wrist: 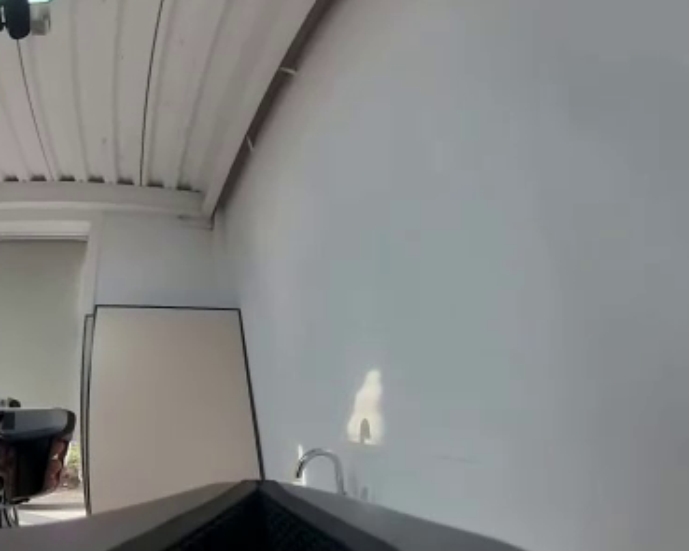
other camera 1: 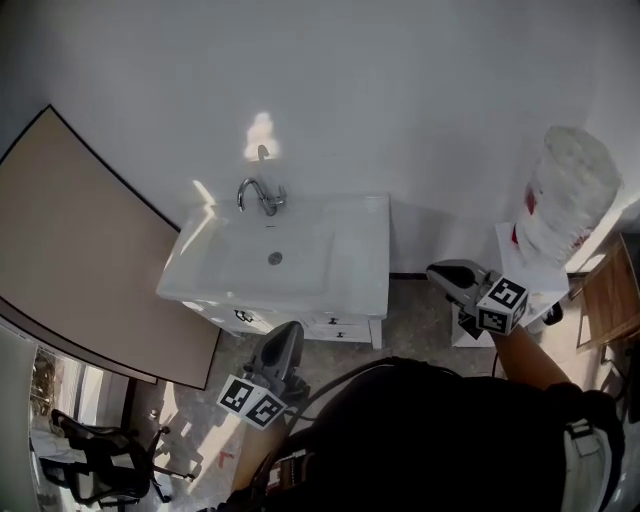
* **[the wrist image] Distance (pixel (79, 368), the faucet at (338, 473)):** 2030 millimetres.
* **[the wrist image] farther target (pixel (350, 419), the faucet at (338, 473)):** Pixel (350, 419).
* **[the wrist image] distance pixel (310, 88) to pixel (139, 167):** 1500 millimetres.
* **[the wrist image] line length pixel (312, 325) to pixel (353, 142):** 680 millimetres.
